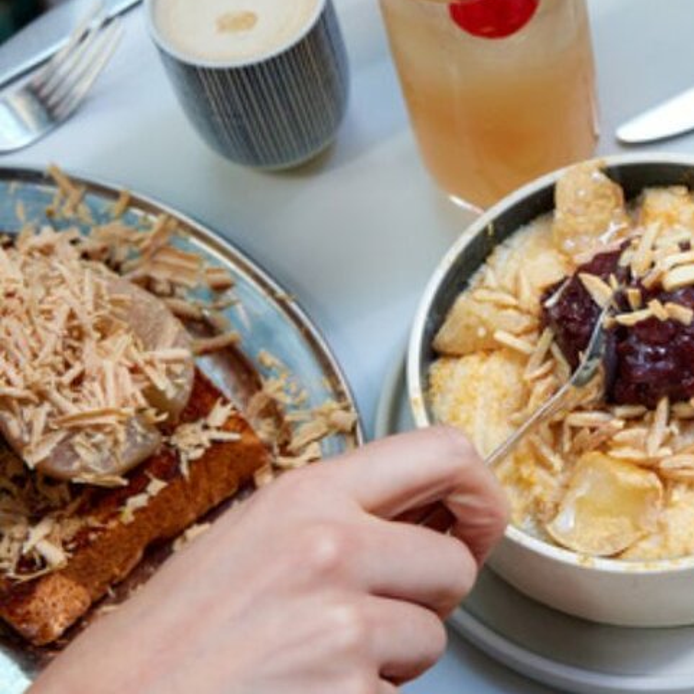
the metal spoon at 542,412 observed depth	713 mm
